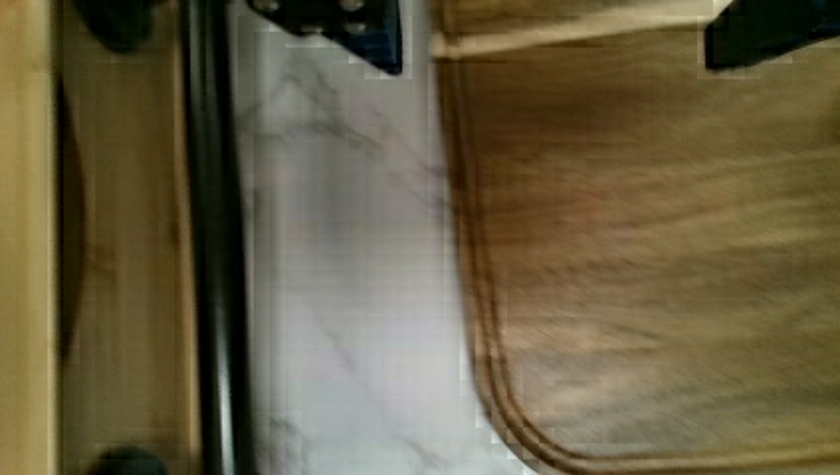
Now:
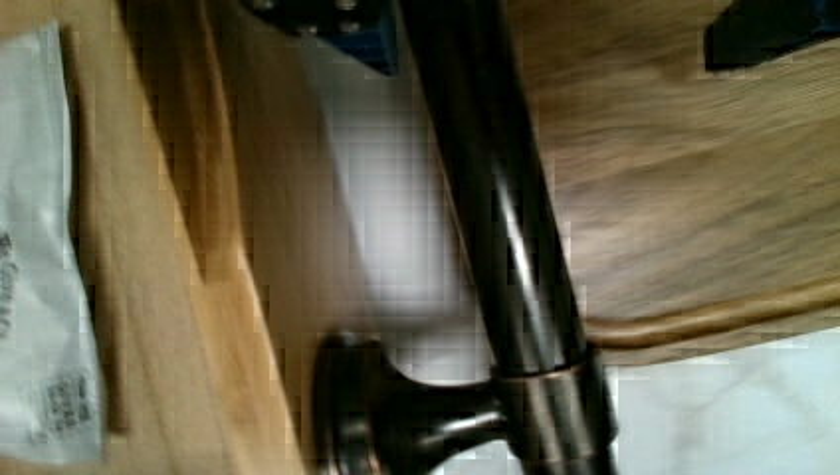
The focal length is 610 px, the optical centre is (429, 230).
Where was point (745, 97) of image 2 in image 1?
[674, 313]
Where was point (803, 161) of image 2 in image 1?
[710, 361]
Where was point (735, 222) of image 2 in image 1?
[663, 395]
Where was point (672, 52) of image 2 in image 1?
[629, 276]
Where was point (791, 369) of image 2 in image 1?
out of view
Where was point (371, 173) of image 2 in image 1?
[423, 321]
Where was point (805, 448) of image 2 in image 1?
out of view
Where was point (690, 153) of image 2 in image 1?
[636, 343]
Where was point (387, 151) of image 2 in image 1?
[436, 308]
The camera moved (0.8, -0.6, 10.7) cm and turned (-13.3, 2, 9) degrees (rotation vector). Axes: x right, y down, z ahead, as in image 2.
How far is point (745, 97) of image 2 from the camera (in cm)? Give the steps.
Match in image 1: (674, 313)
Lens distortion: small
Corrected for the turn = (674, 313) rotated by (13.3, -2, -9) degrees = (649, 134)
Parallax in x = 649 − 745 = -96 px
Pixels from centre = 649 − 429 = 220 px
Depth = (focal length × move right − pixels from centre × move ahead) / parallax = (610 × 0.8 − 220 × 10.7) / (-96) = (488 − 2354) / (-96) = -1866 / (-96) = 19.4 cm
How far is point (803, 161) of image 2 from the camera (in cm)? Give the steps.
Match in image 1: (710, 361)
Lens distortion: small
Corrected for the turn = (710, 361) rotated by (13.3, -2, -9) degrees = (686, 175)
Parallax in x = 686 − 803 = -117 px
Pixels from centre = 686 − 429 = 257 px
Depth = (focal length × move right − pixels from centre × move ahead) / parallax = (610 × 0.8 − 257 × 10.7) / (-117) = (488 − 2749.9) / (-117) = -2261.9 / (-117) = 19.3 cm
